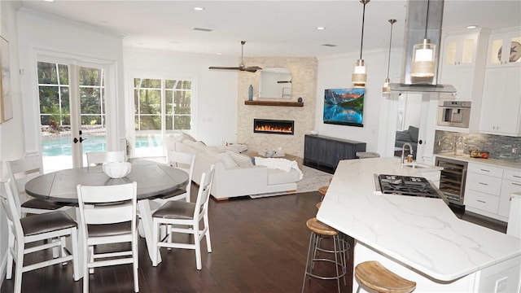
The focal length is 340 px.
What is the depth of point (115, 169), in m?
3.686
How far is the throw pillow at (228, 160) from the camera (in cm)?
599.6
